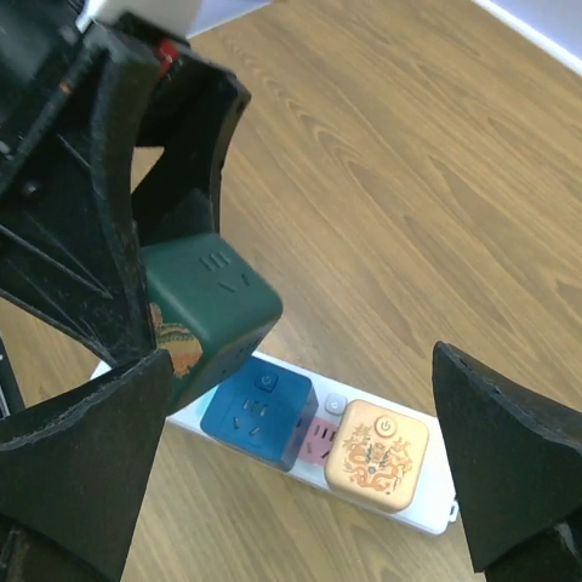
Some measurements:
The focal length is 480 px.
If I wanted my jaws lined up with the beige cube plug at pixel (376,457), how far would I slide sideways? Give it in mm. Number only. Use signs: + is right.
+42
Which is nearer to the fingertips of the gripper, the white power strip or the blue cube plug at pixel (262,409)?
blue cube plug
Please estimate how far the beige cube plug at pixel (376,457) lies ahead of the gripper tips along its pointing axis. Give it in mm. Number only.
32
